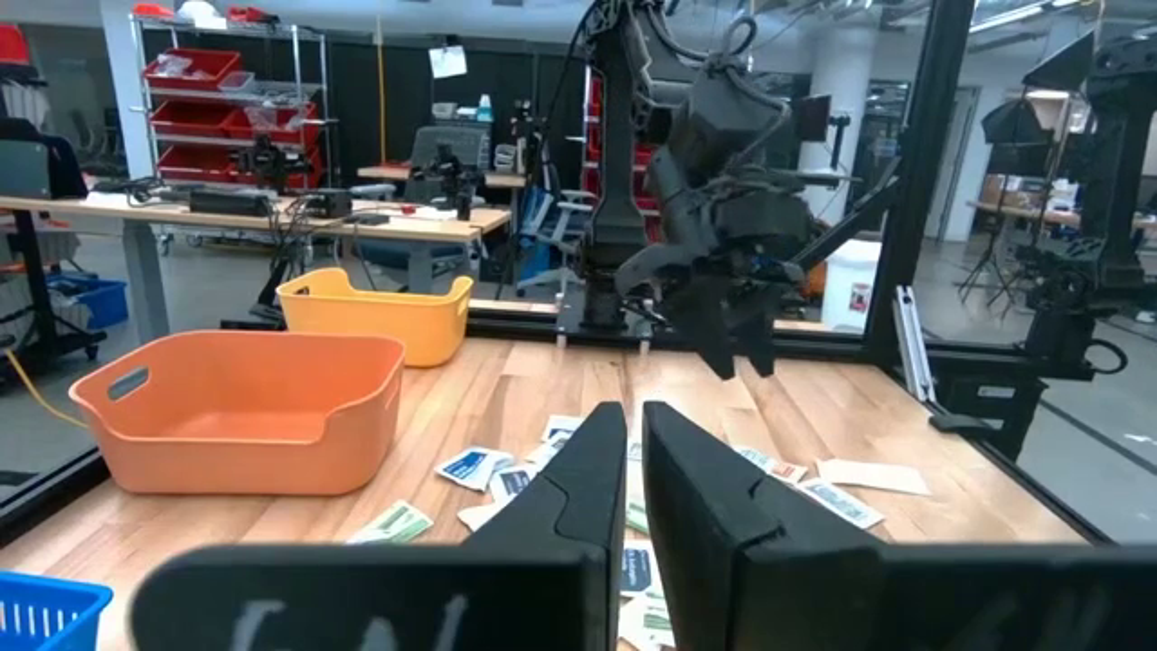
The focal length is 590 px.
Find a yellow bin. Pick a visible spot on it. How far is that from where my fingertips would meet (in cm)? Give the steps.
Where the fingertips would meet: pixel (637, 433), depth ≈ 11.0 cm
Yellow bin: pixel (331, 308), depth ≈ 62.6 cm
Ahead = object depth - fingertip depth = 62.6 - 11.0 = 51.6 cm
Right of the fingertips ≈ -28.0 cm
Down from the fingertips ≈ -4.3 cm
Distance = √(ahead² + right² + down²) = √(51.6² + (-28.0)² + (-4.3)²) = 58.9 cm
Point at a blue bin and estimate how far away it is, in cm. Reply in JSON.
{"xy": [49, 606], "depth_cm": 25.4}
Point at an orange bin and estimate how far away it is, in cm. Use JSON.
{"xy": [230, 413], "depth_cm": 50.9}
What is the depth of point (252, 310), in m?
1.315
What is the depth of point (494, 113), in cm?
464.9
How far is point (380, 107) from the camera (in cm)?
456.9
